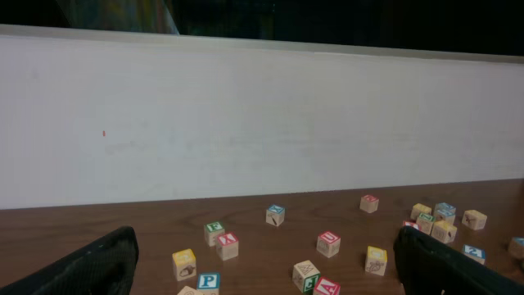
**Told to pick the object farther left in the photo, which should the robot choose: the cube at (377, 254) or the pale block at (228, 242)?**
The pale block.

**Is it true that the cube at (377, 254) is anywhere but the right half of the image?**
No.

